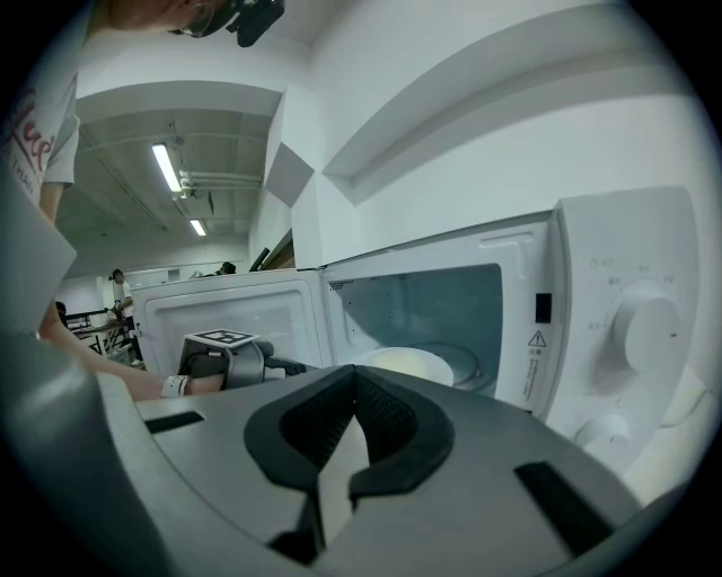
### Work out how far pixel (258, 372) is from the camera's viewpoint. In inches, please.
Roughly 4.6 inches.

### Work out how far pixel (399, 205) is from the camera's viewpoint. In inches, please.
Roughly 23.1 inches.

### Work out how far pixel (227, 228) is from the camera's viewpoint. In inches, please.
Roughly 163.3 inches.

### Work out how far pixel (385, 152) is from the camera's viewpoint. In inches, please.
Roughly 23.5 inches.

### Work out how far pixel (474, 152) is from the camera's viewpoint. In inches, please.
Roughly 13.8 inches.

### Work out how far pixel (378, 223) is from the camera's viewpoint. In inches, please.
Roughly 27.0 inches.

